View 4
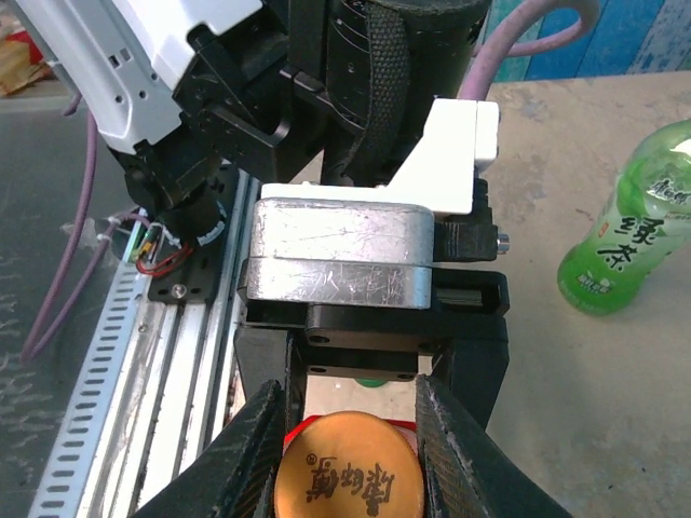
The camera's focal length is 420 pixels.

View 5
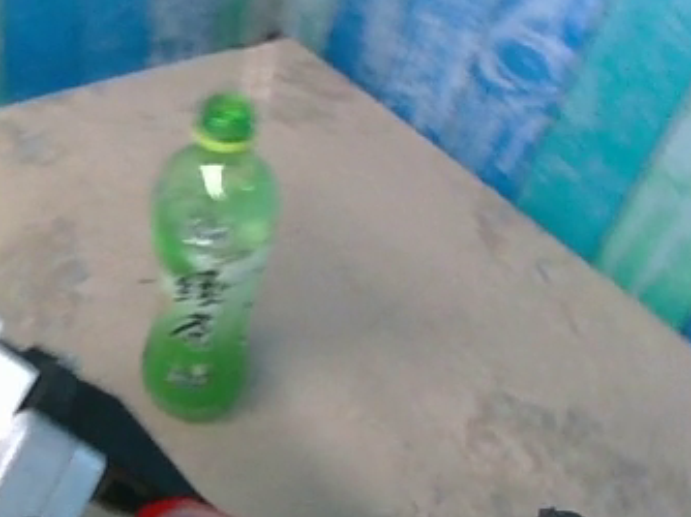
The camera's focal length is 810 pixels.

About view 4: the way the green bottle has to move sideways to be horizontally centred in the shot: left.
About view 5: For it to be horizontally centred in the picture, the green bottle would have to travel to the right.
